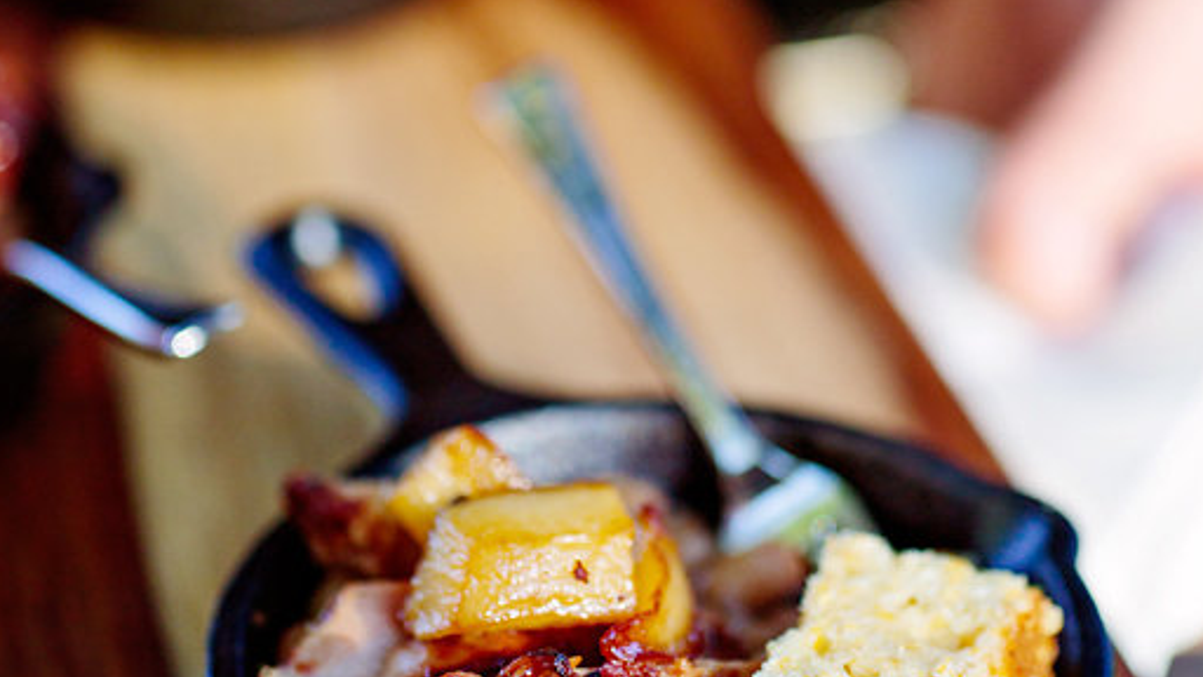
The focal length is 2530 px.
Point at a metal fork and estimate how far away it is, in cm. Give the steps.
Pixel: (708, 407)
Endpoints: (506, 78), (811, 553)
Span in pixels = √((811 - 506)² + (553 - 78)²) = 564 px
Physical span ≈ 7.8 cm
Distance = focal length · physical span / span in pixels = 2530 · 7.8 / 564 = 35.0 cm
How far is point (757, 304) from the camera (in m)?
0.43
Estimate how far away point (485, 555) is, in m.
0.29
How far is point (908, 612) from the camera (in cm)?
29.9
